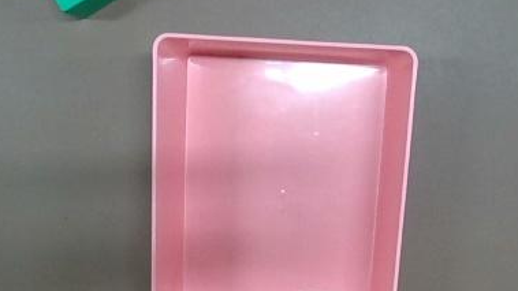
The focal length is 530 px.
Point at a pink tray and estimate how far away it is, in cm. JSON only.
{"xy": [280, 137], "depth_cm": 59.7}
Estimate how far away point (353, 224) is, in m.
0.61
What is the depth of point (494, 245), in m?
0.62
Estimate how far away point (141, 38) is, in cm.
57.9
